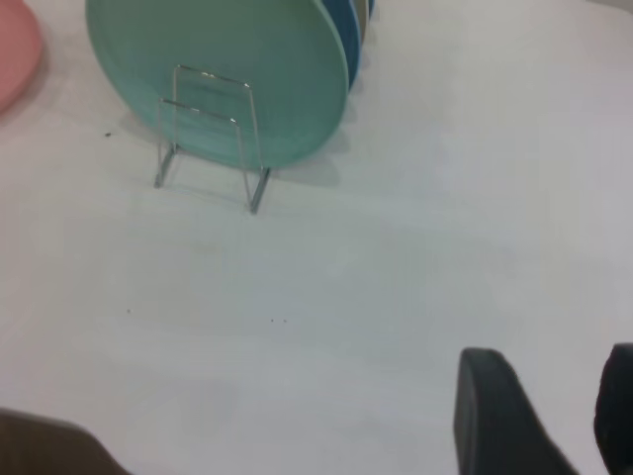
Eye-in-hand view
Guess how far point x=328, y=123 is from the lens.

17.8 in

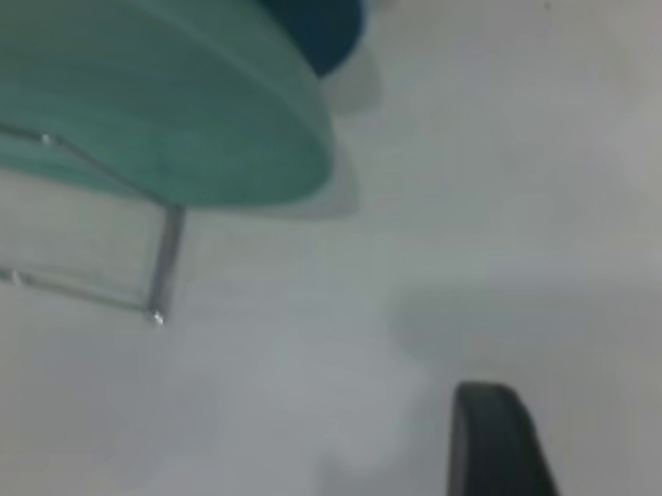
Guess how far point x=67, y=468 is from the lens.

13.0 in

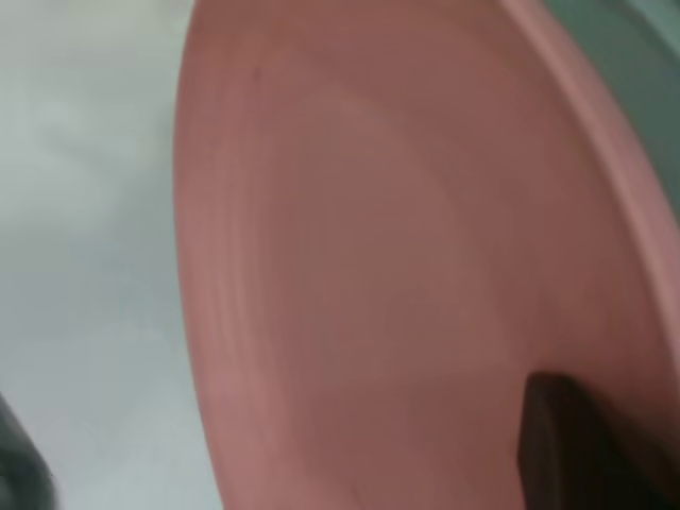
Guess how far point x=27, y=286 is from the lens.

13.9 in

